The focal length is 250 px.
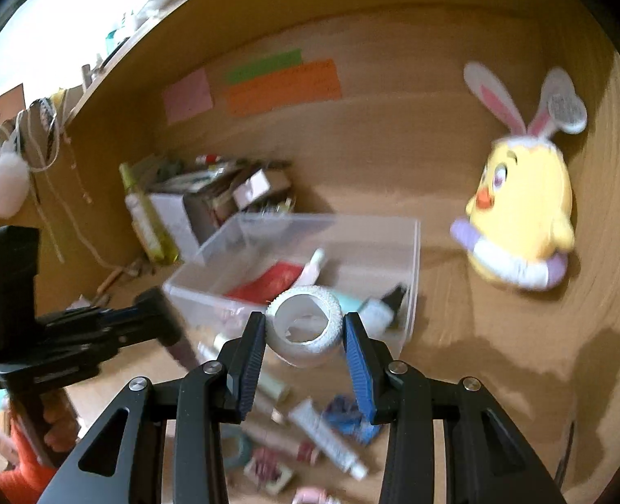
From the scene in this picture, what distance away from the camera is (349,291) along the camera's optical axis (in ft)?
1.00

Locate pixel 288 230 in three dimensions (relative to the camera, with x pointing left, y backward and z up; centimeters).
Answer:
(2.9, -34.4, 3.0)

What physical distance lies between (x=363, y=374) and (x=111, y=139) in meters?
0.63

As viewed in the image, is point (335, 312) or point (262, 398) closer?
point (335, 312)

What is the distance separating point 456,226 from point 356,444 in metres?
0.25

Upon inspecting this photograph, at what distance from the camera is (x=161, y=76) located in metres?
0.32

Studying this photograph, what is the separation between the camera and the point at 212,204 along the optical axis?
39.4cm

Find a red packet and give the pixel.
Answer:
(272,283)

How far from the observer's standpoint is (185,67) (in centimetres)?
31.6

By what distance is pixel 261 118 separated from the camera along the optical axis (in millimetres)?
382

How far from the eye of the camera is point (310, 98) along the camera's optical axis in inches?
13.16

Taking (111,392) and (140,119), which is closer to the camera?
(111,392)

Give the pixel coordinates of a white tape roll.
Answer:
[307,328]

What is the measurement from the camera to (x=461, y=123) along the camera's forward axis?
27.0 centimetres

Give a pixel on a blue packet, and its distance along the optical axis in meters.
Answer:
(344, 412), 0.179 meters

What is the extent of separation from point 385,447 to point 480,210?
0.26 meters

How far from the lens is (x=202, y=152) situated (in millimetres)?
466

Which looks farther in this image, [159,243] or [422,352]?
[159,243]

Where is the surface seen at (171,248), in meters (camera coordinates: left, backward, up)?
(0.268, -0.437, 0.008)

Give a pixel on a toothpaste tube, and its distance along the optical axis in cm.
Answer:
(327,440), 15.5 cm

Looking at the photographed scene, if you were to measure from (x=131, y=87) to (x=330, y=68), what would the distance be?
0.35 m

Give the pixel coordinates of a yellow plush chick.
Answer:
(519, 216)
